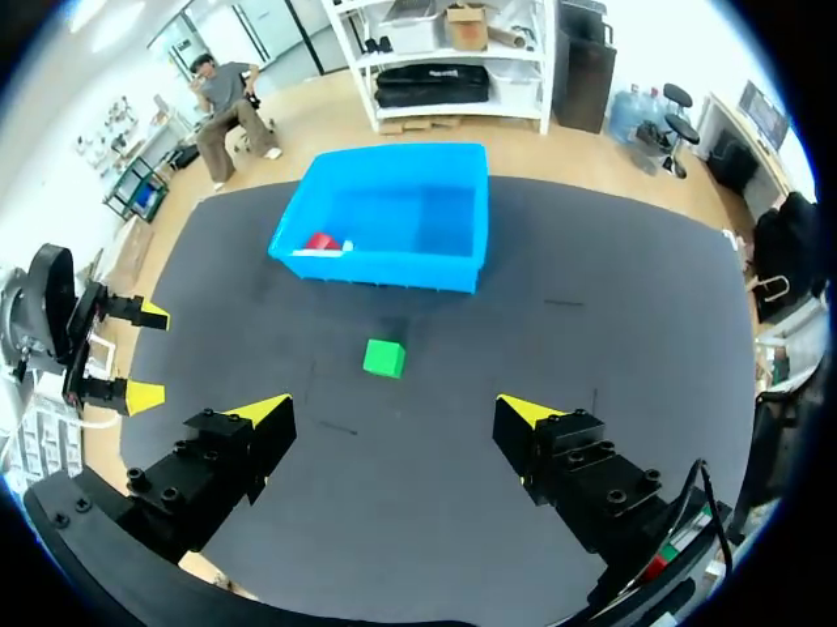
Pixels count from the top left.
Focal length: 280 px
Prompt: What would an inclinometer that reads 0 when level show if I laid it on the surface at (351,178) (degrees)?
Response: 84 deg

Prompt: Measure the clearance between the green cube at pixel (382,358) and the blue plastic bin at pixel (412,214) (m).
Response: 0.061 m

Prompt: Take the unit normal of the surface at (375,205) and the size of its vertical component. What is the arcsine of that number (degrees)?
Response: 88 deg

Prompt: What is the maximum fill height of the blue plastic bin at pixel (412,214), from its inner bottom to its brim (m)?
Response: 0.069 m

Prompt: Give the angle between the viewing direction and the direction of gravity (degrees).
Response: 22 deg

